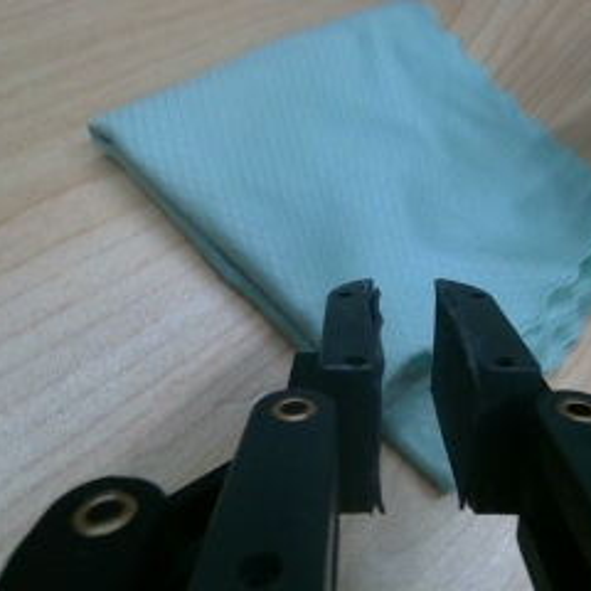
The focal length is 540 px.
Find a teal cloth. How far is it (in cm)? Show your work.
Position in the image: (343, 163)
Opposite edges: (237, 59), (563, 355)
Size in pixels = sqrt((563 - 237)^2 + (355 - 59)^2) = 440 px
Actual size ≈ 12.9 cm
Distance = focal length * actual size / size in pixels = 540 * 12.9 / 440 = 15.8 cm
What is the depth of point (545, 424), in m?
0.066
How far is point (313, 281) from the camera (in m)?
0.133
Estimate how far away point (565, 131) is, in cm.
20.1
